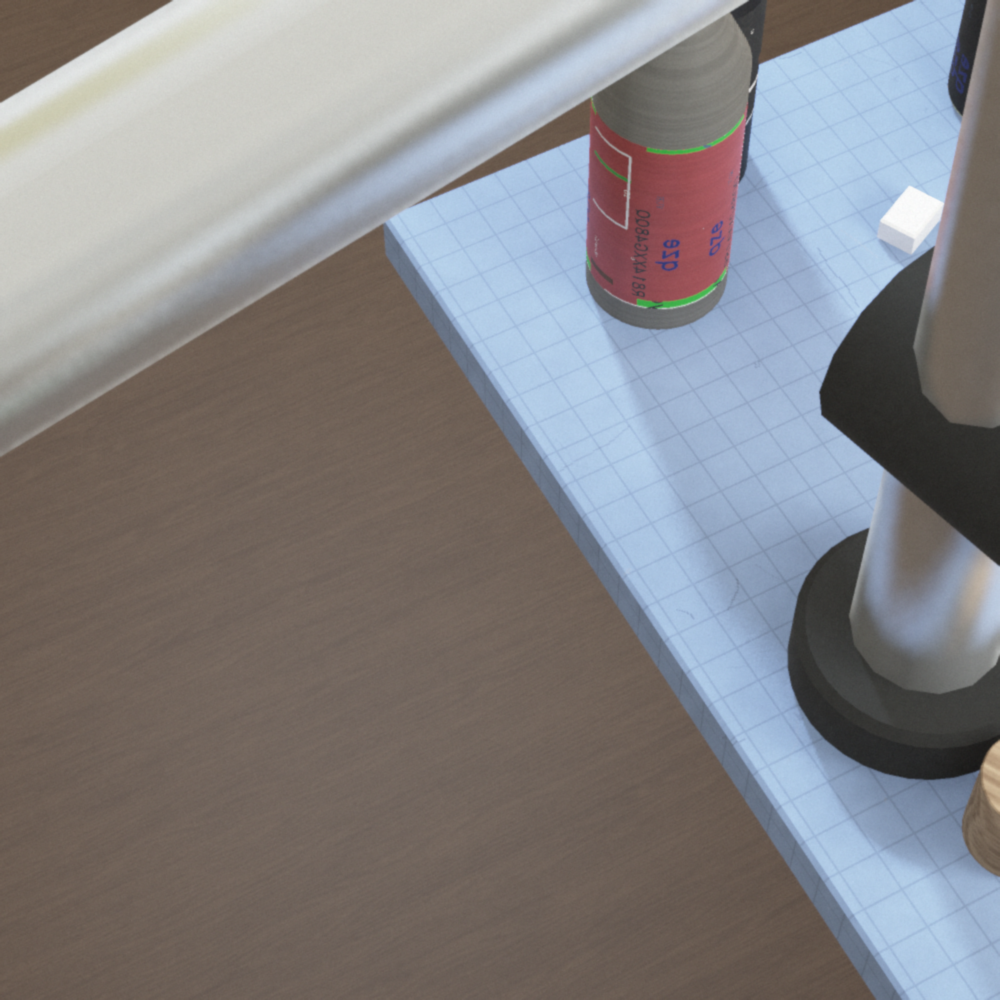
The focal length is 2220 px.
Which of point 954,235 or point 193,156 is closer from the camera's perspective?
point 193,156

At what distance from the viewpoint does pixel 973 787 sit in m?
0.842

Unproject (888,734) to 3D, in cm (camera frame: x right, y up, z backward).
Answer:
(14.8, -8.9, -84.5)

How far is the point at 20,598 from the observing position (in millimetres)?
1989

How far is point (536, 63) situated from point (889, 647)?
447 mm

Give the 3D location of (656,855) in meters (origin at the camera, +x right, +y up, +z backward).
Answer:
(0.130, -0.296, -1.844)

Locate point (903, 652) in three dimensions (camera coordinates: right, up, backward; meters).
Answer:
(0.152, -0.057, -0.834)

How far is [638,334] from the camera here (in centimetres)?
99.4

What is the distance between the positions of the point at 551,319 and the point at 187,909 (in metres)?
0.965

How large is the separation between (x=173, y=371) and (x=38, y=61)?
449mm

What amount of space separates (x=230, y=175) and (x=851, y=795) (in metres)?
0.512

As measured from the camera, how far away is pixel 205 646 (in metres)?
1.959

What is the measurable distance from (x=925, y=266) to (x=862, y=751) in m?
0.218

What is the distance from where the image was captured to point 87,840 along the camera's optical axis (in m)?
1.857

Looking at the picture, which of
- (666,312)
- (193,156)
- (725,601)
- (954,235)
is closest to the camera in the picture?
(193,156)

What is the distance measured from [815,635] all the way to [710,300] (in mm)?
193

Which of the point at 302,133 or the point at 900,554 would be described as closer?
the point at 302,133

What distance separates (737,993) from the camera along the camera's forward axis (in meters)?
1.777

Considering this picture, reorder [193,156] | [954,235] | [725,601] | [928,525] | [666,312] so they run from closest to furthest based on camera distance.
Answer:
[193,156], [954,235], [928,525], [725,601], [666,312]

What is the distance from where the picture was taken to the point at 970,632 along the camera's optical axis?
2.674 feet

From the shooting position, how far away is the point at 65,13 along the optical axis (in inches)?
94.35

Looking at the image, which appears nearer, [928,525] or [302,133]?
[302,133]

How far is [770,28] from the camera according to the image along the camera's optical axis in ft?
7.783
